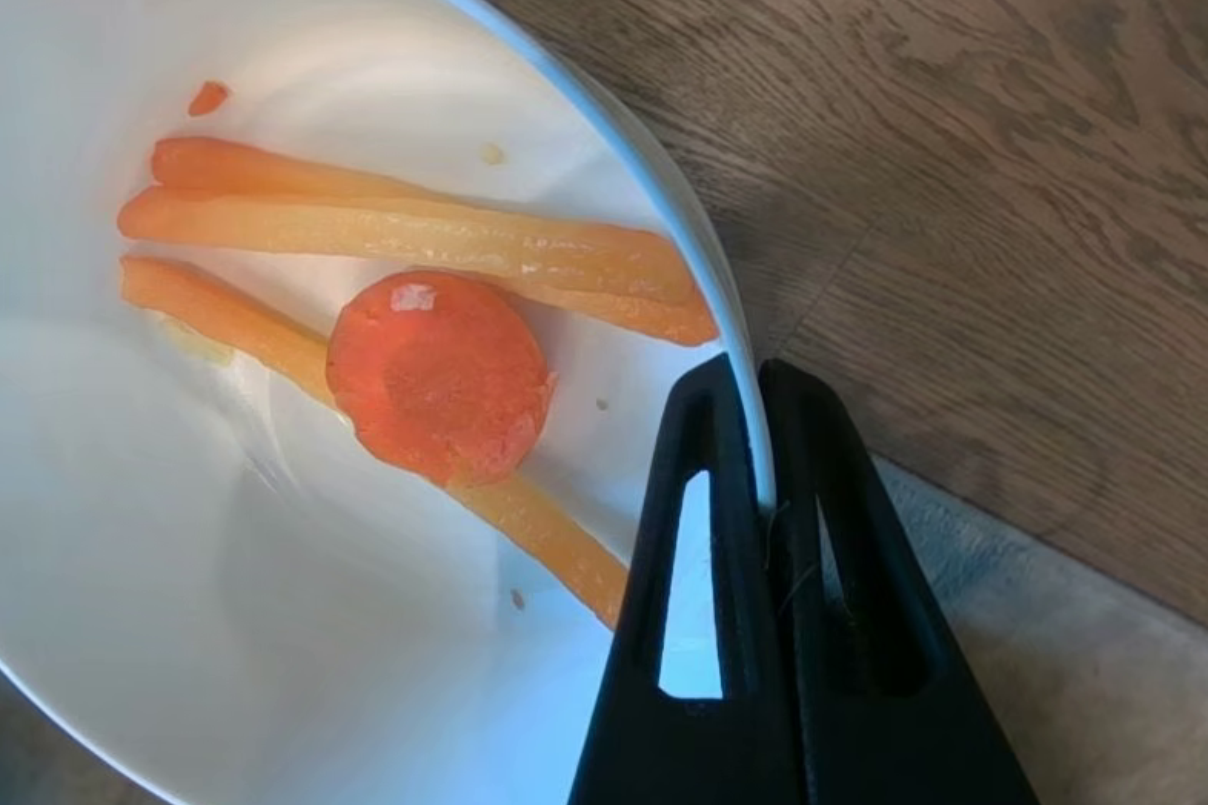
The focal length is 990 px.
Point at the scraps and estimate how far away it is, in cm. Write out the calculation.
Location: (424, 331)
Edges: (334, 330), (546, 417)
Span in the image = √((546 - 334)² + (417 - 330)²) = 229 px
True span ≈ 3.2 cm
Distance from the camera = focal length · true span / span in the image = 990 · 3.2 / 229 = 13.8 cm
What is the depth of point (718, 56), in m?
0.555
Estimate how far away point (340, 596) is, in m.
0.161
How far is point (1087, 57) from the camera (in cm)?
54.0
